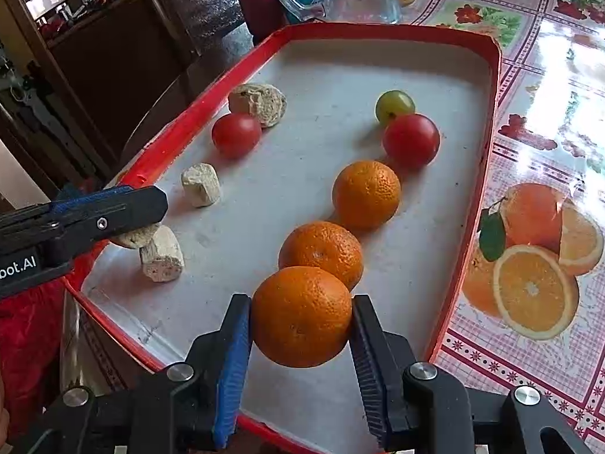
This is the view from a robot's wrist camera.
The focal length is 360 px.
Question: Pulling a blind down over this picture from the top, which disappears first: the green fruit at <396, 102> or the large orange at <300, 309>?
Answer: the green fruit

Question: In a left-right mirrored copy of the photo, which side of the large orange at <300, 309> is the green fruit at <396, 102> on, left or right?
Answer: left

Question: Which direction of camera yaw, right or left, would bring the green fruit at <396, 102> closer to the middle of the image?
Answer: right

